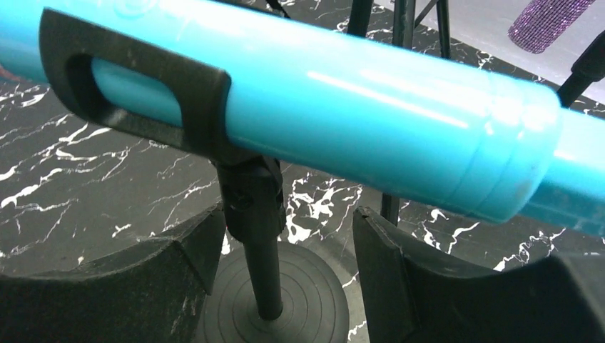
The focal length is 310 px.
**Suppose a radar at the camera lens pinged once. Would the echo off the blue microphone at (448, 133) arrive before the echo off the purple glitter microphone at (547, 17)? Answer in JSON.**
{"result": "yes"}

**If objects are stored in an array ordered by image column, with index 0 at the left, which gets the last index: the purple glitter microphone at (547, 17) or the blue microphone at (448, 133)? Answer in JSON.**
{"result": "the purple glitter microphone"}

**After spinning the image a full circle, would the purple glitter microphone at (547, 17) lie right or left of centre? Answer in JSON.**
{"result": "right"}

